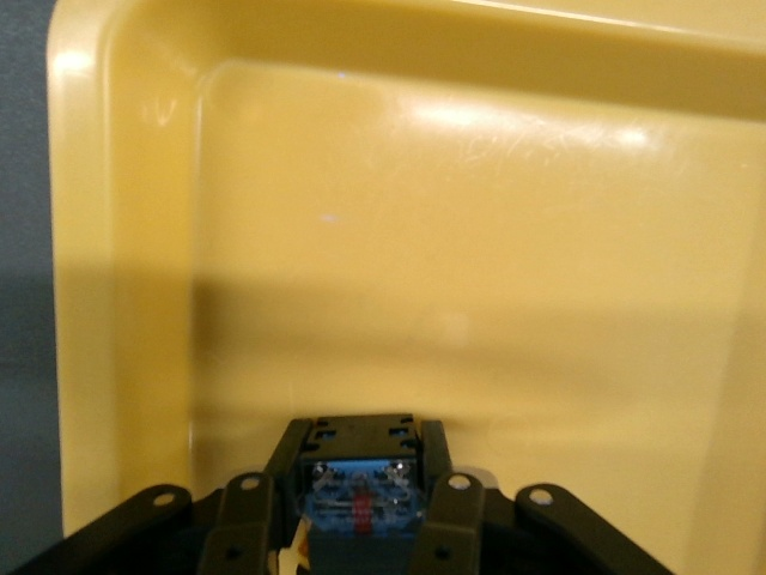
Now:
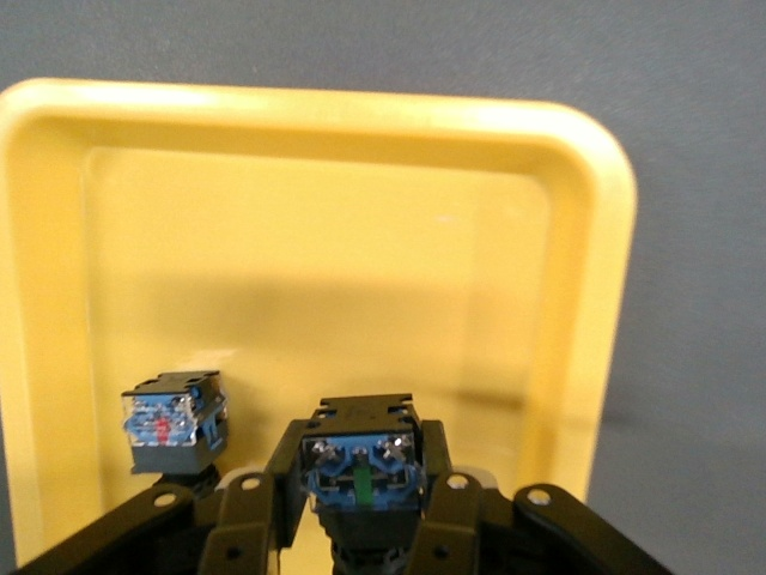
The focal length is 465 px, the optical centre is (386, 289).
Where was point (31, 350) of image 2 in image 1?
[127, 404]
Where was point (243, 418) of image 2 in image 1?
hidden
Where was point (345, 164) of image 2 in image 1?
[612, 112]
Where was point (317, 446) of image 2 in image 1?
moved
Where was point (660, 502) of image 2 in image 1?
out of view
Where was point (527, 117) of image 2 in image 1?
out of view
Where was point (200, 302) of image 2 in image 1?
[386, 309]
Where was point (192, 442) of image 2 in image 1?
hidden
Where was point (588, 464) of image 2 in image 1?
out of view
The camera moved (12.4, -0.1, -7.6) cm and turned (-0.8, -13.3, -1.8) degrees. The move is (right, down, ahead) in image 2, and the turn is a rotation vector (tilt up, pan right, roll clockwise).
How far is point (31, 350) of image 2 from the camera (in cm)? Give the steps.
Match in image 1: (127, 404)
Lens distortion: small
Corrected for the turn = (127, 404) rotated by (0.8, 13.3, 1.8) degrees = (252, 381)
Shift in x = 252 - 31 = 221 px
Pixels from centre = 252 - 386 = -134 px
Depth = (focal length · move right - pixels from centre · move ahead) / shift = (465 · 12.4 - (-134) · (-7.6)) / 221 = (5766 - 1018.4) / 221 = 4747.6 / 221 = 21.5 cm
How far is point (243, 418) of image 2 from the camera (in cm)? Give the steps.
Match in image 1: hidden, so can't triangulate
Depth ≈ 23.1 cm
